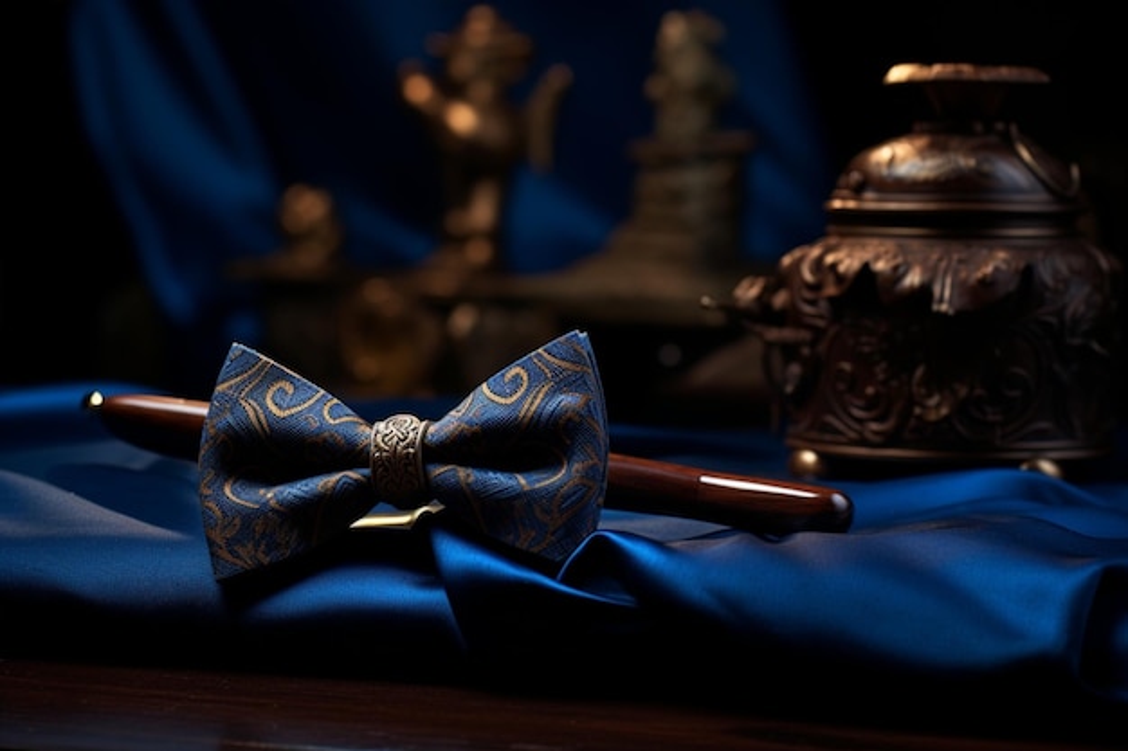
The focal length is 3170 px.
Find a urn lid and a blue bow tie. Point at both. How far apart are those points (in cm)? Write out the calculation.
Urn lid: pixel (959, 162), depth: about 102.3 cm
Blue bow tie: pixel (402, 458), depth: about 84.1 cm
Difference in the image plane: about 19.3 cm
Depth difference = 102.3 - 84.1 = 18.2 cm
Total distance = sqrt(difference in the image plane^2 + depth difference^2) = sqrt(19.3^2 + 18.2^2) = 26.5 cm
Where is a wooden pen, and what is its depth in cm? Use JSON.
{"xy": [624, 472], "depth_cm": 89.0}
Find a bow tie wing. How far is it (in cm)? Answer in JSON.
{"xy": [276, 465], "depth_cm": 85.4}
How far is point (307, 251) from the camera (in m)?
1.652
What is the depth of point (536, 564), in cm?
83.9
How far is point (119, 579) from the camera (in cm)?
85.4
